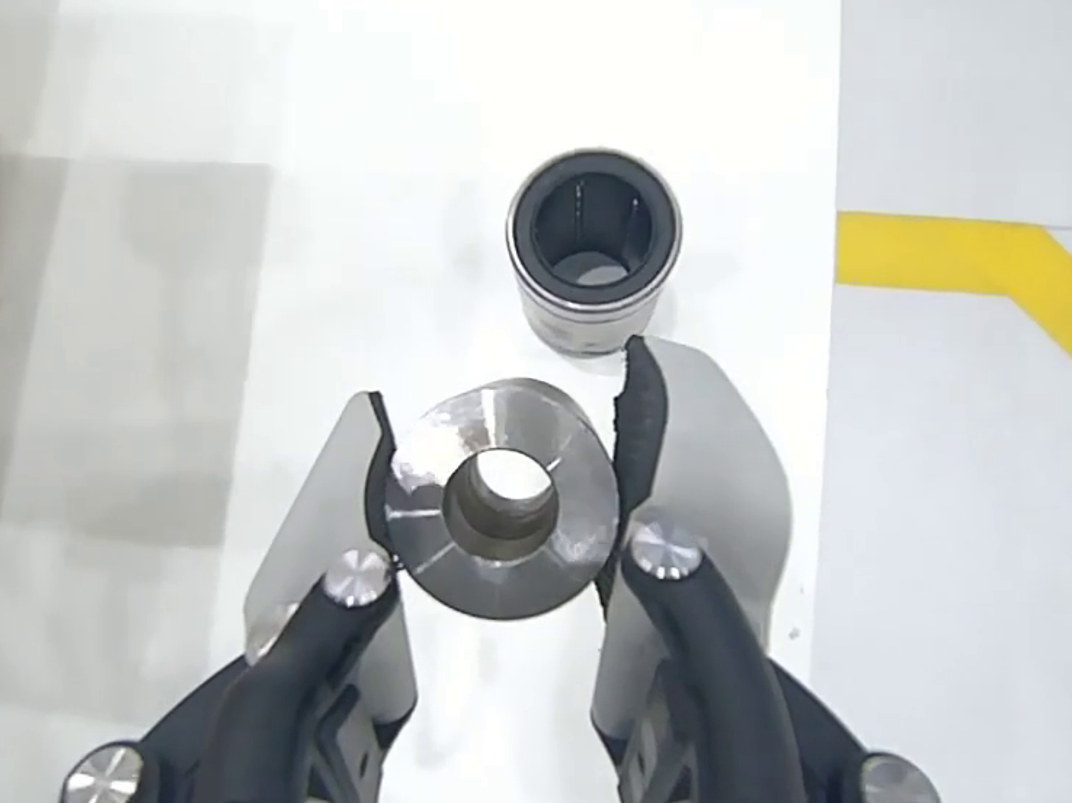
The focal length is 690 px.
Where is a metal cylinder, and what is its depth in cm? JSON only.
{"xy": [592, 227], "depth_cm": 24.8}
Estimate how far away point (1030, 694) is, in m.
0.782
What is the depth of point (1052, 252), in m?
0.861
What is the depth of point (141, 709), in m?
0.266
